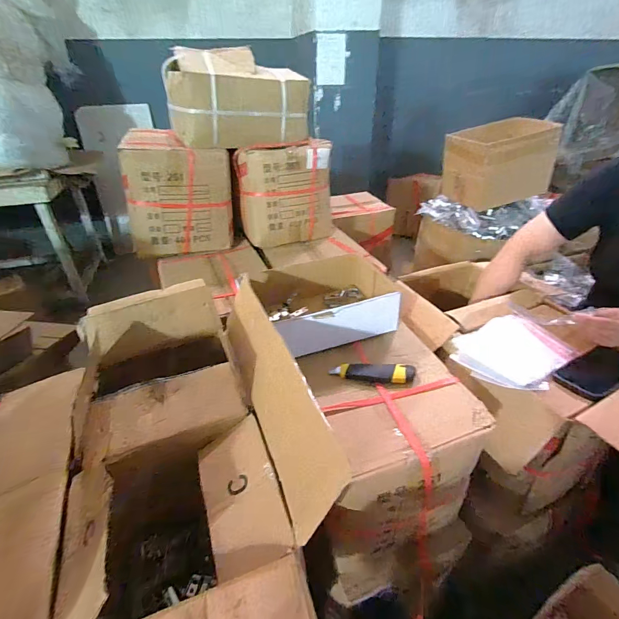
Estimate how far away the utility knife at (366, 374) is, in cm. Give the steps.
Edges: (329, 372), (415, 374)
Real span across the line of sight ≈ 16.1 cm
Apparent span = sqrt((415 - 329)^2 + (374 - 372)^2) = 86 px
Focal length ≈ 350 px
Distance from the camera = focal length * real span / apparent span = 350 * 16.1 / 86 = 65.5 cm
